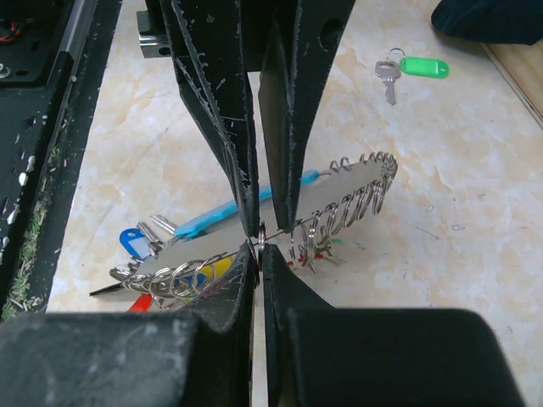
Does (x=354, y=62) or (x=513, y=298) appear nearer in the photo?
(x=513, y=298)

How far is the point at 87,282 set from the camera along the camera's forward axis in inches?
9.55

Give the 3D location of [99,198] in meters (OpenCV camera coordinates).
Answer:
(-0.140, -0.006, 0.270)

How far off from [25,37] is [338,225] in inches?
14.43

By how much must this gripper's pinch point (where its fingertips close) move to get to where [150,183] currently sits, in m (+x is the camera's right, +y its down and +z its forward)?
(-0.097, -0.039, 0.127)

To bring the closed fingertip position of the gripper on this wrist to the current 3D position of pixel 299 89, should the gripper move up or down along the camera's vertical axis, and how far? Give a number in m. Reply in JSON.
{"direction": "up", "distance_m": 0.059}

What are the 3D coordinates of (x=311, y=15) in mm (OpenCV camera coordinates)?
(12, -55, 96)

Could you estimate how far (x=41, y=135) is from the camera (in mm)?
296

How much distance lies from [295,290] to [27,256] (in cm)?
26.8

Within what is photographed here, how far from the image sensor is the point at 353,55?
335mm

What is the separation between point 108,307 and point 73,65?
0.26 metres

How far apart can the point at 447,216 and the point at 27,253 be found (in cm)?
34.0

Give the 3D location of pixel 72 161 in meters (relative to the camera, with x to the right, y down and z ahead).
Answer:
(-0.183, -0.041, 0.303)

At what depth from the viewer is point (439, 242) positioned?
0.26 metres

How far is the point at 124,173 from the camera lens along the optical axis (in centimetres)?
28.0

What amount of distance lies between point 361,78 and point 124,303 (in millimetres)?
288

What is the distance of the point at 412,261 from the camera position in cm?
25.1

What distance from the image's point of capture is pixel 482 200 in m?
0.27

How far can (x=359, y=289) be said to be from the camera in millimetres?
242

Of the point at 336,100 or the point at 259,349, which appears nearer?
the point at 259,349

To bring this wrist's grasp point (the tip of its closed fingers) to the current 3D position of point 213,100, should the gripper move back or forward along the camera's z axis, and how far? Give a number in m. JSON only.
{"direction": "back", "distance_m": 0.043}

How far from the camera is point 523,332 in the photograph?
23.1 centimetres

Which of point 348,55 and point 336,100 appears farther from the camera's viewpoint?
point 348,55

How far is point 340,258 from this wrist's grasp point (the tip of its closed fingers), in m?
0.12

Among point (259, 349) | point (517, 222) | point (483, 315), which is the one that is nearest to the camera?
point (259, 349)

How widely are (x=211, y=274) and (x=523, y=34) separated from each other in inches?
12.86

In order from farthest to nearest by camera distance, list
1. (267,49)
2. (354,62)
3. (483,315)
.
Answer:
(354,62) → (483,315) → (267,49)
